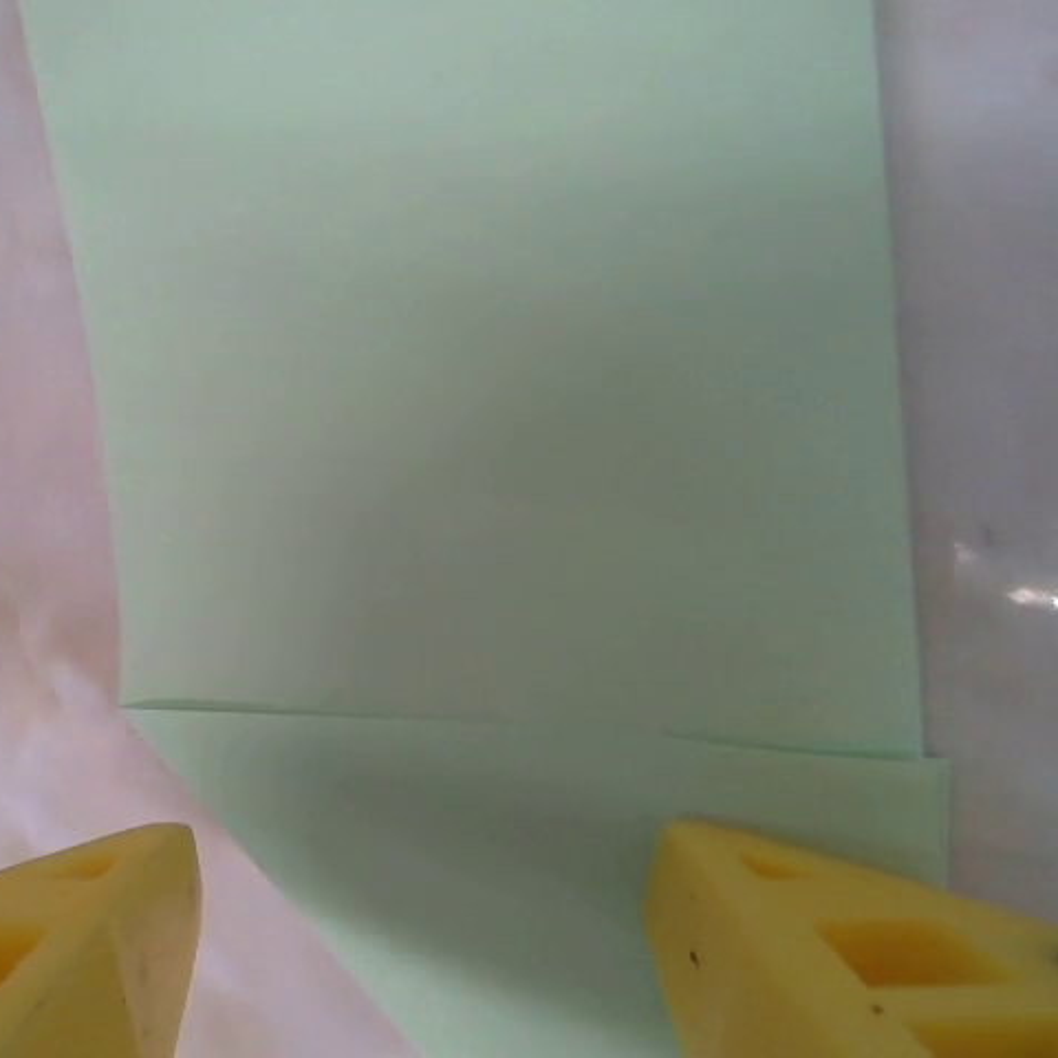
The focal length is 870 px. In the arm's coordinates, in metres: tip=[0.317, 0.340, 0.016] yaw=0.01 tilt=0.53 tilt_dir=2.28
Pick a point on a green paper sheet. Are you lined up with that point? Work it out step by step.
Green paper sheet: pixel (492, 307)
Spot straight below the gripper: (452, 842)
Offset right in the picture ~ 0.005 m
Offset up in the picture ~ 0.060 m
Picture right, in the arm's axes = (cos(yaw), sin(yaw)) = (cos(0.01), sin(0.01)) = (1.000, 0.010)
Picture up, in the arm's axes = (-sin(yaw), cos(yaw)) = (-0.010, 1.000)
Move = offset right * picture right + offset up * picture up = 0.005 * (1.000, 0.010) + 0.060 * (-0.010, 1.000) = (0.004, 0.060) m
Target = tip + move = (0.317, 0.340) + (0.004, 0.060) = (0.321, 0.400) m
Distance to move = sqrt(0.004**2 + 0.060**2) = 0.060 m
Lined up (within 0.02 m)? 0.060 >= 0.02, so no
